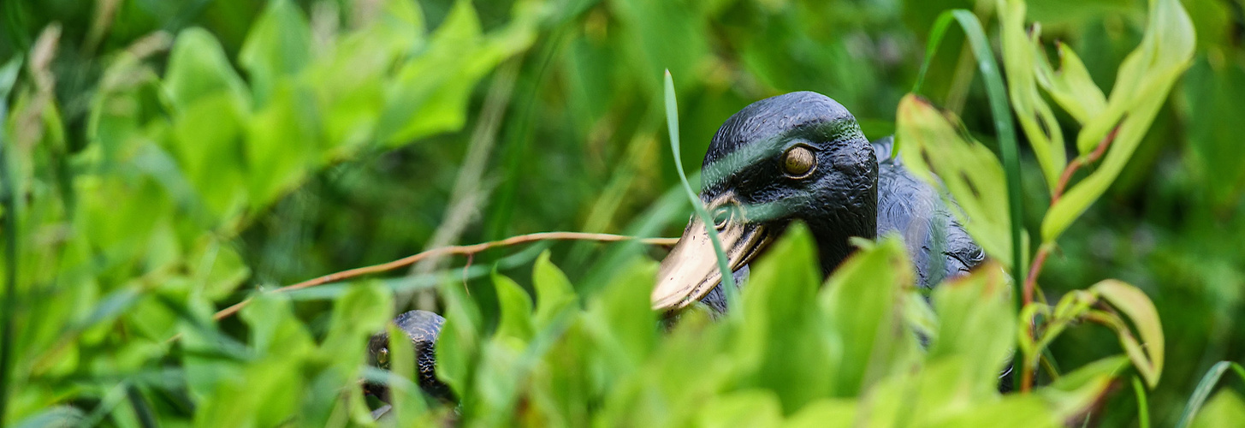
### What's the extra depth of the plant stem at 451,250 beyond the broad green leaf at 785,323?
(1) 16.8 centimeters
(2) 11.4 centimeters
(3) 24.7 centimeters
3

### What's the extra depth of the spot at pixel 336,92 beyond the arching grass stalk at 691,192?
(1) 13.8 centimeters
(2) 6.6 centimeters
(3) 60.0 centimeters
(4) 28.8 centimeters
3

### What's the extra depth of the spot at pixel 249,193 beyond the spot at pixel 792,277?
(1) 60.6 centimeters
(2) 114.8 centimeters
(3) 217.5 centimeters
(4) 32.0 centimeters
1

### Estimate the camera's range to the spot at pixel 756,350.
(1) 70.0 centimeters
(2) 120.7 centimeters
1

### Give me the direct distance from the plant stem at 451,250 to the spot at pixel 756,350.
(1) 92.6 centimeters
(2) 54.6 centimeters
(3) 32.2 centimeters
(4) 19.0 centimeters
3

